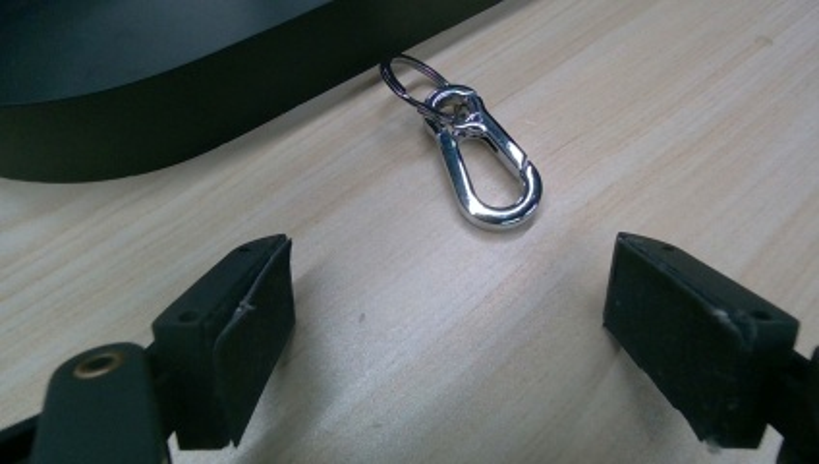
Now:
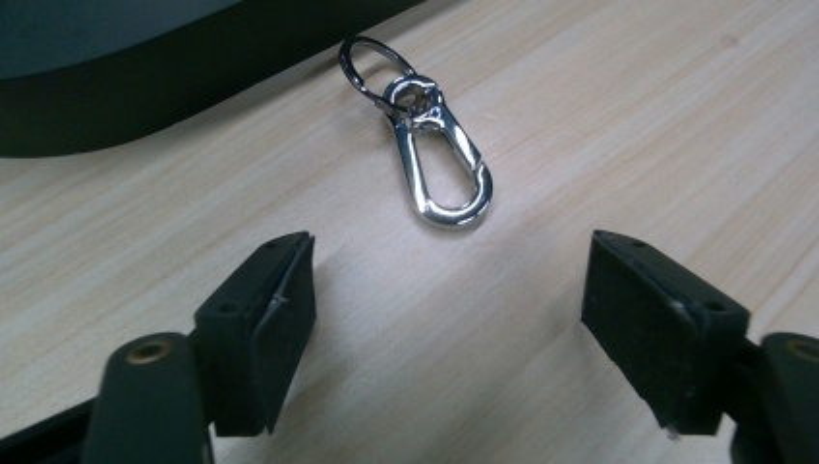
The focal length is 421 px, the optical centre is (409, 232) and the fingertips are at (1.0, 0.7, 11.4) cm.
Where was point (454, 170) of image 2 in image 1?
[499, 174]
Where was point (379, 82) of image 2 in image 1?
[419, 94]
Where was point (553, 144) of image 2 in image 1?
[597, 144]
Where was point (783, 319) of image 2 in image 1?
out of view
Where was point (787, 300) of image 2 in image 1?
out of view
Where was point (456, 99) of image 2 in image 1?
[495, 108]
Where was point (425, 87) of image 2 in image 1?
[465, 95]
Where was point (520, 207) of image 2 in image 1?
[571, 206]
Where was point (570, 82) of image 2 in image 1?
[607, 87]
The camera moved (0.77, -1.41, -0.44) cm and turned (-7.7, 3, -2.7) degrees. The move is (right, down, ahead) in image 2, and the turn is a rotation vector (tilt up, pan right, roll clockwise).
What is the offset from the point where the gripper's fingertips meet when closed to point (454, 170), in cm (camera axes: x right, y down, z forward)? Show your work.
In image 1: (499, 174)
Lens distortion: small
Without the rotation = (499, 174) rotated by (7.7, -3, 2.7) degrees = (482, 120)
Shift in y = 120 − 170 = -50 px
Pixels from centre = 120 − 232 = -112 px
Depth = (focal length × move down − pixels from centre × move ahead) ÷ shift = (421 × (-1.41) − (-112) × (-0.44)) ÷ (-50) = (-593.61 − 49.28) ÷ (-50) = -642.89 ÷ (-50) = 12.9 cm
Right of the camera = (x − centre x) × depth ÷ focal length = (454 − 409) × 12.9 ÷ 421 = 1.4 cm
Down from the camera = (y − centre y) × depth ÷ focal length = (170 − 232) × 12.9 ÷ 421 = -1.9 cm
Offset = (right, down, depth) − fingertips = (1.4, -1.9, 12.9) − (1.0, 0.7, 11.4) = (0.4, -2.6, 1.5) cm
Would the fingertips close on that exact spot? no
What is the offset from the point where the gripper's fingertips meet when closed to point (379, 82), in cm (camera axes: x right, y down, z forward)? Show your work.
In image 1: (419, 94)
Lens distortion: small
Without the rotation = (419, 94) rotated by (7.7, -3, 2.7) degrees = (405, 28)
Shift in y = 28 − 82 = -54 px
Pixels from centre = 28 − 232 = -204 px
Depth = (focal length × move down − pixels from centre × move ahead) ÷ shift = (421 × (-1.41) − (-204) × (-0.44)) ÷ (-54) = (-593.61 − 89.76) ÷ (-54) = -683.37 ÷ (-54) = 12.7 cm
Right of the camera = (x − centre x) × depth ÷ focal length = (379 − 409) × 12.7 ÷ 421 = -0.9 cm
Down from the camera = (y − centre y) × depth ÷ focal length = (82 − 232) × 12.7 ÷ 421 = -4.5 cm
Offset = (right, down, depth) − fingertips = (-0.9, -4.5, 12.7) − (1.0, 0.7, 11.4) = (-1.9, -5.2, 1.3) cm
Would the fingertips close on that exact spot? no
